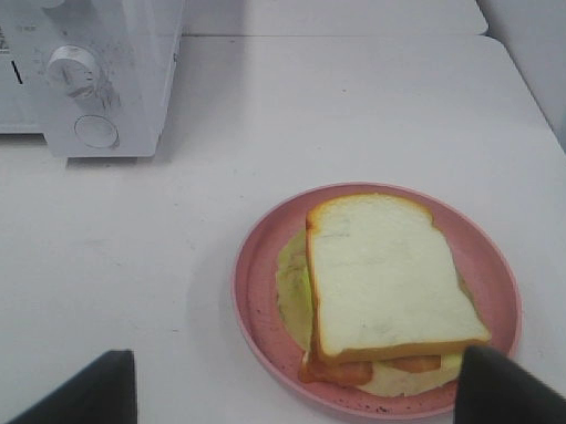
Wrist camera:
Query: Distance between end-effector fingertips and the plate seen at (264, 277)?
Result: About 0.313 meters.
